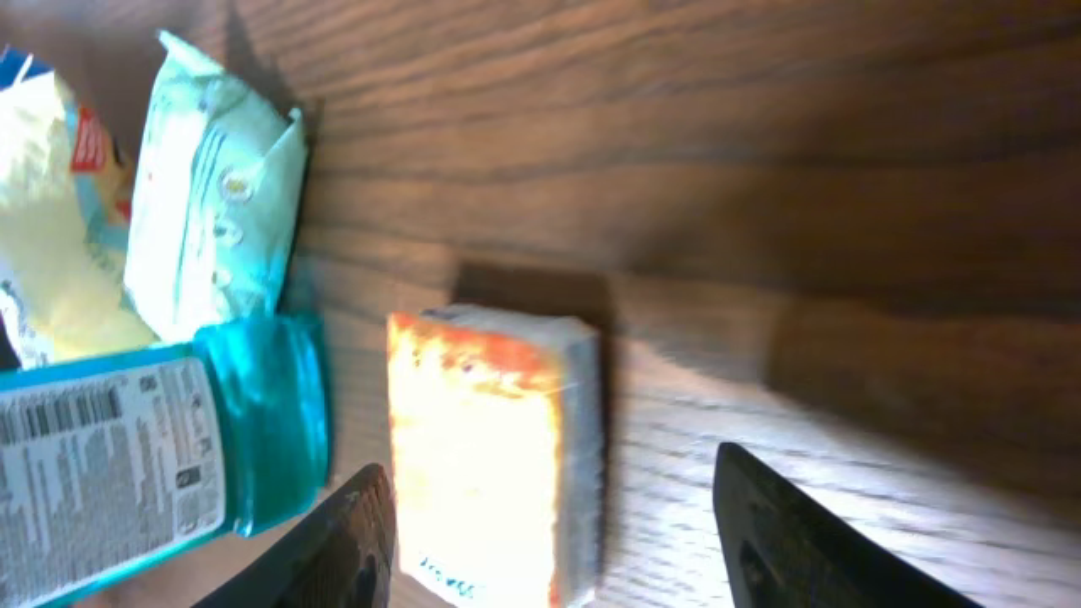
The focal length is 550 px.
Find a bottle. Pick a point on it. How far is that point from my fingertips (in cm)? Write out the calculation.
Where the fingertips would meet: at (534, 502), depth ≈ 9.5 cm
Bottle: at (166, 439), depth ≈ 16.3 cm
Ahead = object depth - fingertip depth = 16.3 - 9.5 = 6.8 cm
Right of the fingertips ≈ -11.1 cm
Down from the fingertips ≈ 0.7 cm
Straight-line distance = √(ahead² + right² + down²) = √(6.8² + (-11.1)² + 0.7²) = 13.0 cm
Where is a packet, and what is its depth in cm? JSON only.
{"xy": [220, 176], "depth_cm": 18.2}
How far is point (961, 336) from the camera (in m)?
0.09
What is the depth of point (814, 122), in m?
0.10
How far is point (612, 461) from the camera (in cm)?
13.5
